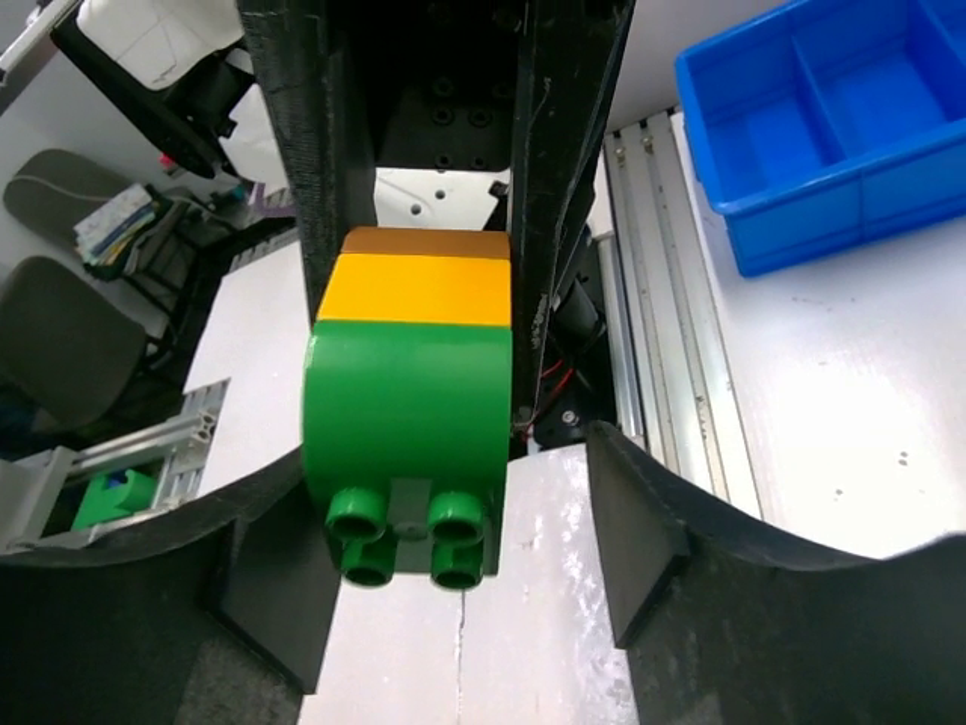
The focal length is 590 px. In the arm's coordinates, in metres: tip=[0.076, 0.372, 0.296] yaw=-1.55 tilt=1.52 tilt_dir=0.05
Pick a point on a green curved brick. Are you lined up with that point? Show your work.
Green curved brick: at (408, 399)
Where the gripper would land if lowered straight down: (714, 642)
Gap right in the picture ≈ 0.020 m (measured parallel to the ground, though from here the point appears left of the landing spot)
Gap up in the picture ≈ -0.026 m (measured parallel to the ground, though from here the point appears above the landing spot)
Picture right, in the arm's axes = (cos(yaw), sin(yaw)) = (cos(-1.55), sin(-1.55)) = (0.021, -1.000)
Picture up, in the arm's axes = (-sin(yaw), cos(yaw)) = (1.000, 0.021)
Move = gap right × picture right + gap up × picture up = 0.020 × (0.021, -1.000) + (-0.026) × (1.000, 0.021) = (-0.026, -0.021) m
Target = tip + move = (0.076, 0.372) + (-0.026, -0.021) = (0.050, 0.351) m
Distance to move = √((-0.026)² + (-0.021)²) = 0.033 m
Lined up (within 0.02 m)? 0.033 ≥ 0.02, so no
